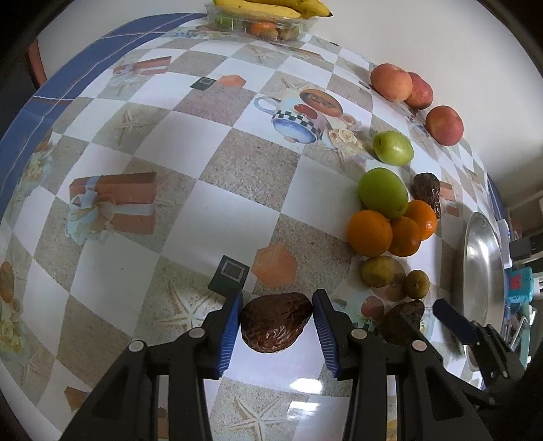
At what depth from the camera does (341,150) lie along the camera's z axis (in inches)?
7.28

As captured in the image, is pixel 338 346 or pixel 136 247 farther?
pixel 136 247

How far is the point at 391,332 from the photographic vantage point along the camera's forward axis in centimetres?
12.8

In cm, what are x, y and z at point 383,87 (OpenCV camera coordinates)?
(16.8, -23.6, 22.7)

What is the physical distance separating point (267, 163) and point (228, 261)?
8.3 cm

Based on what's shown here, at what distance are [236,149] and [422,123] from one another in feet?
1.149

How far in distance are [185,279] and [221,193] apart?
6.5 cm

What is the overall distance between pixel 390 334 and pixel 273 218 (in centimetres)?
12.6

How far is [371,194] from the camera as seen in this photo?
147 mm

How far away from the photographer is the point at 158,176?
0.135 meters

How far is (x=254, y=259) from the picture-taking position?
0.137m

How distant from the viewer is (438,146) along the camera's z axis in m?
0.255

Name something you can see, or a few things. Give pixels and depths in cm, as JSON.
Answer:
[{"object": "checkered picture-print tablecloth", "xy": [142, 142], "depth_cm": 13.8}, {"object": "wrinkled dark brown avocado-shaped fruit", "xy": [275, 322], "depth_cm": 9.7}]

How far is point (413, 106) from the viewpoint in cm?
27.0

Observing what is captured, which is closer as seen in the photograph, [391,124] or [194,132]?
[194,132]

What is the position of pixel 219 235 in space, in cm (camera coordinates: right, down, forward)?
(-3.7, -0.2, 13.6)

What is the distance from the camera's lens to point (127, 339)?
102mm
